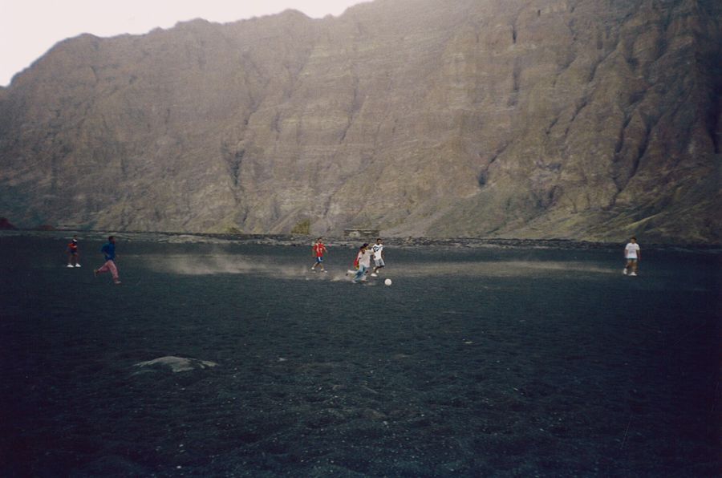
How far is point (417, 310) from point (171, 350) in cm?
867

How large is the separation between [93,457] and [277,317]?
383 inches

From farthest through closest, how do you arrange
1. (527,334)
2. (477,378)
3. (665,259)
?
1. (665,259)
2. (527,334)
3. (477,378)

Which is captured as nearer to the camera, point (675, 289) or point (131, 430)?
point (131, 430)

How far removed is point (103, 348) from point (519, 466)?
31.0ft

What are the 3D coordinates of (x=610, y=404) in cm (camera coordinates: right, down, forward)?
(412, 273, 835)

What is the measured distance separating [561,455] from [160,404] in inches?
235

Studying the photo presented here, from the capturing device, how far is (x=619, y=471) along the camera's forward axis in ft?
20.2

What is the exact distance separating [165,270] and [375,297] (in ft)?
61.2

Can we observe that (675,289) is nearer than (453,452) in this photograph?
No

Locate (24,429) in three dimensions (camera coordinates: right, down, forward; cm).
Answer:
(-465, 263, 701)

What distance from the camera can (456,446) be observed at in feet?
22.1

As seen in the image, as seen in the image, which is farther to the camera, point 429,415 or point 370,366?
point 370,366

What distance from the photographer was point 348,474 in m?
5.96

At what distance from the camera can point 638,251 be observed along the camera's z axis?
32.8m

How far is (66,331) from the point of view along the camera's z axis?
13.3m

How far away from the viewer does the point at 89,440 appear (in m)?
6.72

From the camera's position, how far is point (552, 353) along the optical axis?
38.4 feet

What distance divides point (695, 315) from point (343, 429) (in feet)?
50.4

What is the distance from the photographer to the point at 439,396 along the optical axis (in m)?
8.62

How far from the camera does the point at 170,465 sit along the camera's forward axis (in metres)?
6.13

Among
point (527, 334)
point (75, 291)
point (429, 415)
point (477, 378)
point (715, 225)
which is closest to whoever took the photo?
point (429, 415)

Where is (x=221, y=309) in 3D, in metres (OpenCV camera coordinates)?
(-4.79, 2.42, 17.47)
